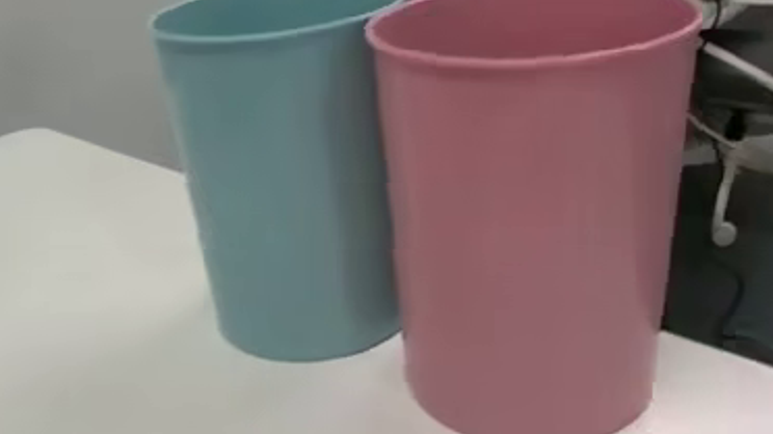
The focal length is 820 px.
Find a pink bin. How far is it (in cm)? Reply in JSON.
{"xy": [532, 173], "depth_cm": 36.9}
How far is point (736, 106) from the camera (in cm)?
213.4
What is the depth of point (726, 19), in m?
2.306
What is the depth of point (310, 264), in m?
0.511
